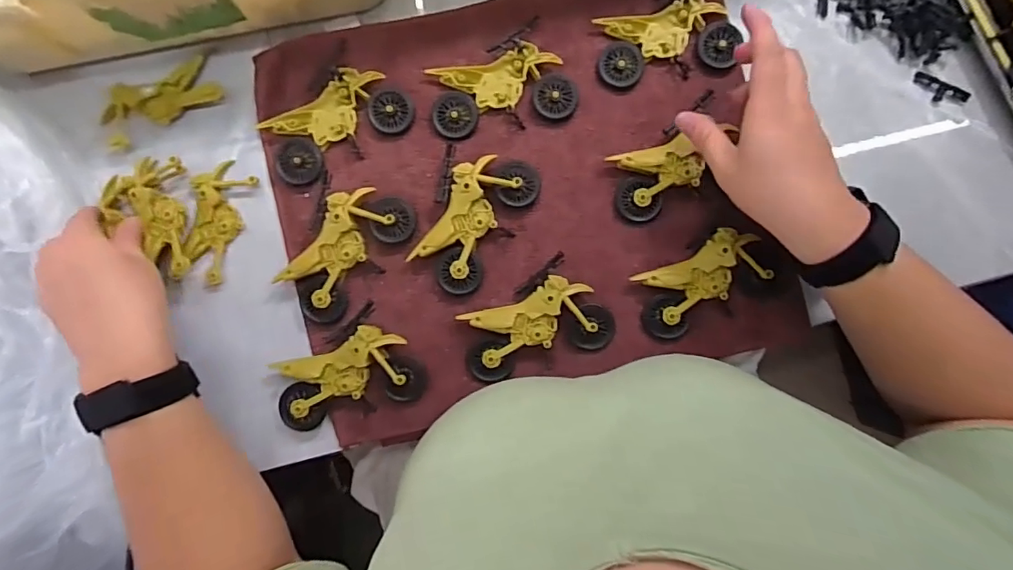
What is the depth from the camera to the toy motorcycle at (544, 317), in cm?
40.7
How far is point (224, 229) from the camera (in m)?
0.408
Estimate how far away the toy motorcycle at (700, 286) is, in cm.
41.1
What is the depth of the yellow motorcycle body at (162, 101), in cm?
41.6
